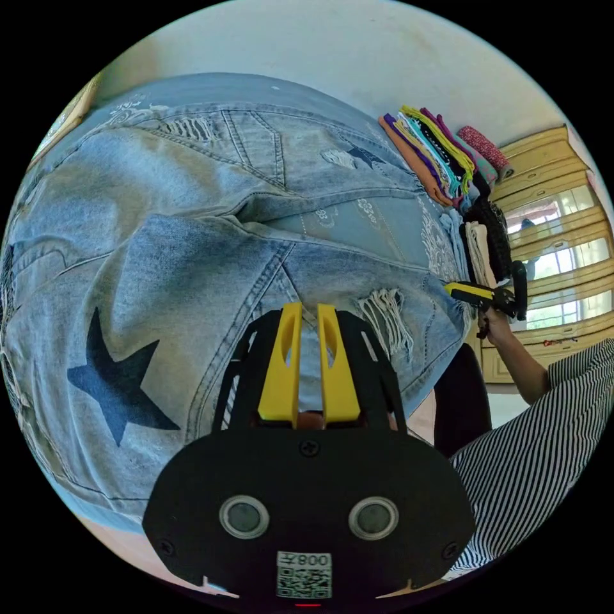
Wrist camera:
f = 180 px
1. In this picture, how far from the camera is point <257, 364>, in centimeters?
8.0 centimeters
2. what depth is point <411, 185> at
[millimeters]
367 millimeters
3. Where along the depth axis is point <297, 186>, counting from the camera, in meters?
0.212 meters
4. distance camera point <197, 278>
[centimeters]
13.6 centimeters
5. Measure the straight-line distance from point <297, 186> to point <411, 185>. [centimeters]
37.5 centimeters
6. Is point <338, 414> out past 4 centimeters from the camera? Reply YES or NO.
YES
